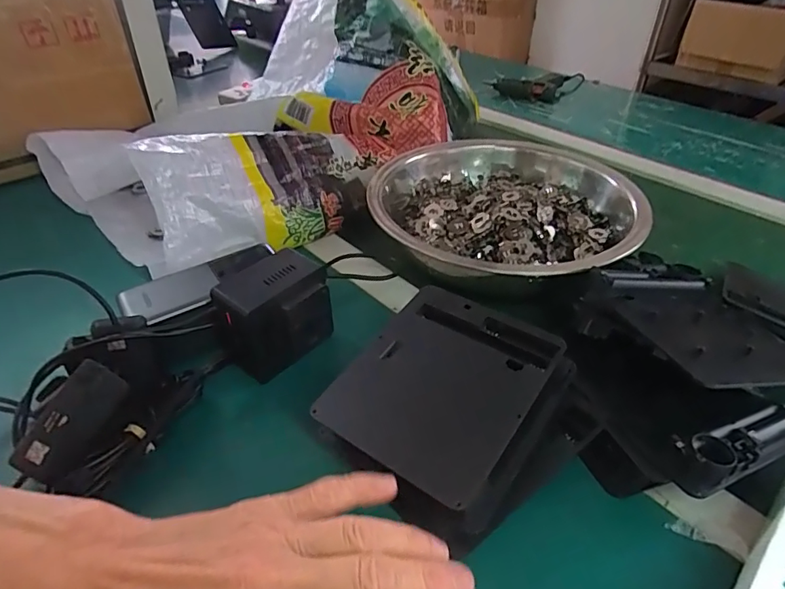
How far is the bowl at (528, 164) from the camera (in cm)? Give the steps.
Opposite edges: (367, 207), (652, 207)
Physical size ≈ 28.9 cm
Size in the image = 652 - 367 = 285 px
Focal length ≈ 500 px
Depth = focal length * physical size / size in the image = 500 * 28.9 / 285 = 50.7 cm
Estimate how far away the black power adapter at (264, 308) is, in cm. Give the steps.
Opposite edges: (222, 342), (329, 290)
Physical size ≈ 9.0 cm
Size in the image = sqrt((329 - 222)^2 + (342 - 290)^2) = 119 px
Depth = focal length * physical size / size in the image = 500 * 9.0 / 119 = 37.8 cm
